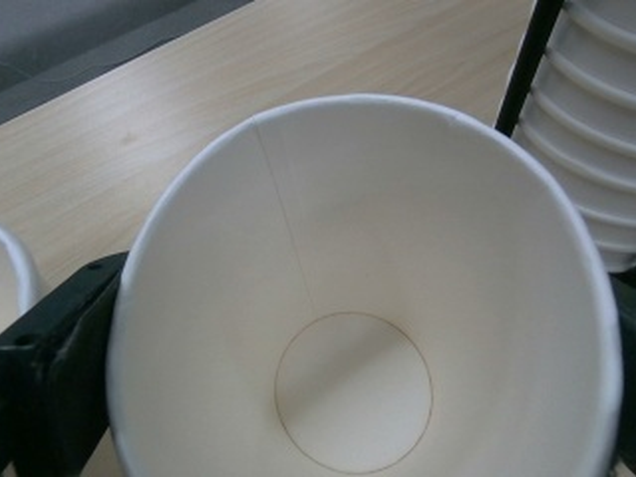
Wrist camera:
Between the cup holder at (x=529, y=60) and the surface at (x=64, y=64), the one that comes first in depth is the cup holder at (x=529, y=60).
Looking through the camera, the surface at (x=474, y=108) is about 24.7 cm away.
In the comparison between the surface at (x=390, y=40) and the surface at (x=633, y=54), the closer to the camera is the surface at (x=633, y=54).
